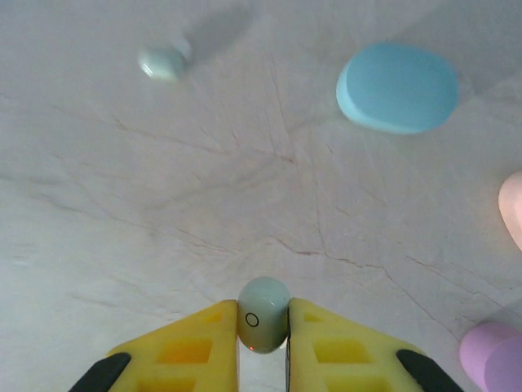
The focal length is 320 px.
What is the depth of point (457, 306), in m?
0.19
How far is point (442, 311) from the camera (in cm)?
19.1
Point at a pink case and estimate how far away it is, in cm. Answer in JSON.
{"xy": [513, 208], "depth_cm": 17.7}
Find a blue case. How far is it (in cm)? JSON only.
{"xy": [397, 86], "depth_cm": 15.9}
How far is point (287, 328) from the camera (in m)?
0.09
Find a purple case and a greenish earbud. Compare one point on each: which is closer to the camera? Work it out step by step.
Purple case: pixel (493, 355), depth ≈ 17.1 cm
Greenish earbud: pixel (263, 310), depth ≈ 8.5 cm
Comparison: 8.5 < 17.1
Answer: greenish earbud
